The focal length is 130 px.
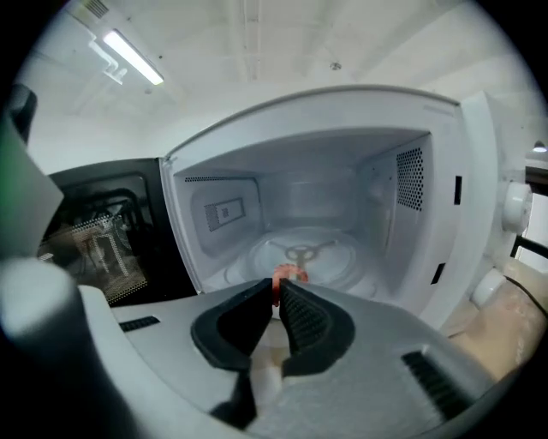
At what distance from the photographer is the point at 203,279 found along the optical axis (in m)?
0.212

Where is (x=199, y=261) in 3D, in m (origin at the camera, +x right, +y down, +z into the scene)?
(-0.137, 0.082, 0.207)

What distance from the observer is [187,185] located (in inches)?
7.40

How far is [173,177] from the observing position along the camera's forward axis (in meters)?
0.157

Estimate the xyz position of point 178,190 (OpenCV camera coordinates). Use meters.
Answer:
(-0.148, -0.039, 0.170)

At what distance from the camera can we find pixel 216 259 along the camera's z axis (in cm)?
24.9

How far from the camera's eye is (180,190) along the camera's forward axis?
173mm

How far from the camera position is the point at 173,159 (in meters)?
0.146

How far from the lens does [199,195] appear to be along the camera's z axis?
21.8 cm

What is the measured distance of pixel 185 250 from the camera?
0.185m
